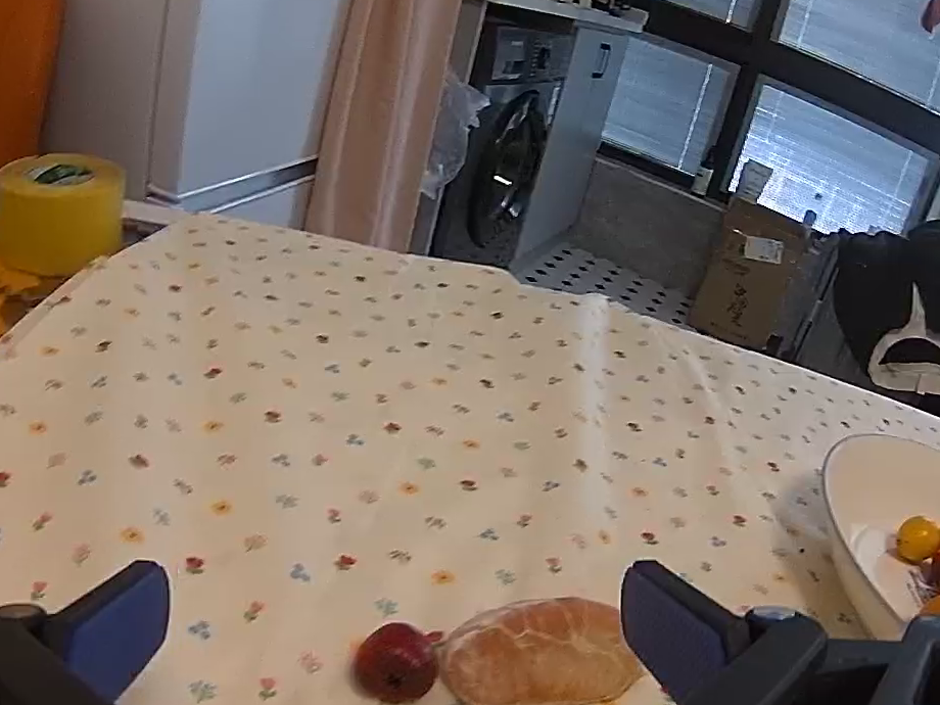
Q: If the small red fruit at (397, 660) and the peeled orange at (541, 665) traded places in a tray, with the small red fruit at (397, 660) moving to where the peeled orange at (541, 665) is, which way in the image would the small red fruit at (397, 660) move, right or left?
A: Right.
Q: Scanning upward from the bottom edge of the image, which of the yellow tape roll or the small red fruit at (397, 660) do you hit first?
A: The small red fruit.
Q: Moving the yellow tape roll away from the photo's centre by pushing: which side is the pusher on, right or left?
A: Right.
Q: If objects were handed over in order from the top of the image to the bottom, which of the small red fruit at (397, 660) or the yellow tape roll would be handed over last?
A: The small red fruit.
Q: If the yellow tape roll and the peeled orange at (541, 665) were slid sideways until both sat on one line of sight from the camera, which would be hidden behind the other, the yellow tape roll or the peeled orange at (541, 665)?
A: The yellow tape roll.
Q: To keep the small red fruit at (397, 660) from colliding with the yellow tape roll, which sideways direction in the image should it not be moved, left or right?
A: Left.
